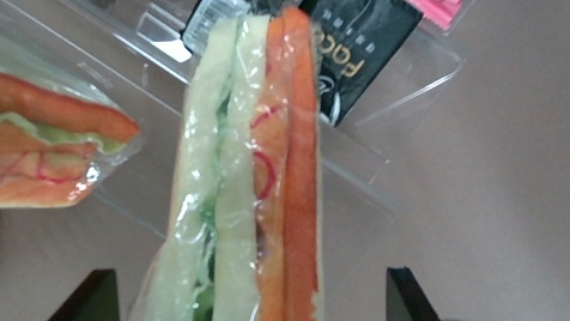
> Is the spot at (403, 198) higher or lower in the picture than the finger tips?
higher
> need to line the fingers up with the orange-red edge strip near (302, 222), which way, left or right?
right
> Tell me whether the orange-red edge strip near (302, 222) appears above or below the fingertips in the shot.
above
